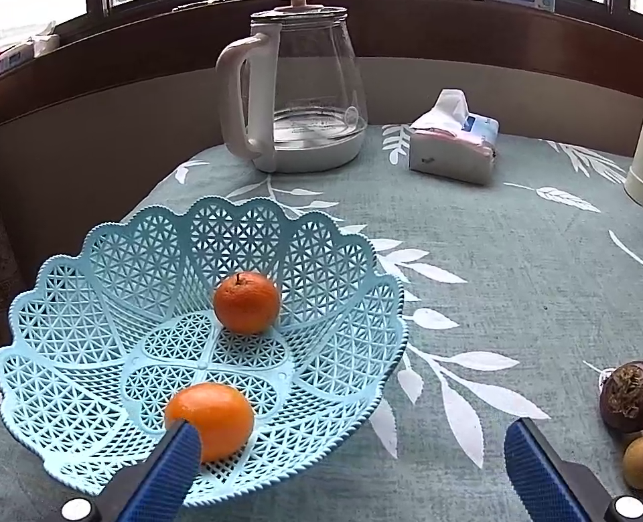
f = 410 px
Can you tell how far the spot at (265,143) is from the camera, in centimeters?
44.1cm
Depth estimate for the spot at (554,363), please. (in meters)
0.218m
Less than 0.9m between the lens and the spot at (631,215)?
yes
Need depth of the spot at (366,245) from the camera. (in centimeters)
23.9cm
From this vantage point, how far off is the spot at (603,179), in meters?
0.464m
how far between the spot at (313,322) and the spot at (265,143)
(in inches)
10.3in
